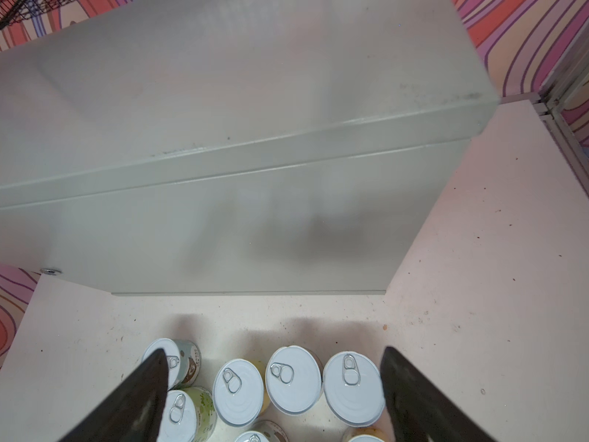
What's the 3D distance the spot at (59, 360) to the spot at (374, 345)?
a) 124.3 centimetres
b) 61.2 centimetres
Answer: b)
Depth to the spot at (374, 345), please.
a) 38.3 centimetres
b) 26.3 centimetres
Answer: a)
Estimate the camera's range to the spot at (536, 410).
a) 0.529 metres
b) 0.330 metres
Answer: b)
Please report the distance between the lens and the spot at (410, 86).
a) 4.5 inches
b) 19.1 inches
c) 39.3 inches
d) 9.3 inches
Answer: a)
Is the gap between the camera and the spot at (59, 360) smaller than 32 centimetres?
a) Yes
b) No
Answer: b)
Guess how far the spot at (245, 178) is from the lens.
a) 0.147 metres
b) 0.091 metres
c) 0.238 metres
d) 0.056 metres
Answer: a)
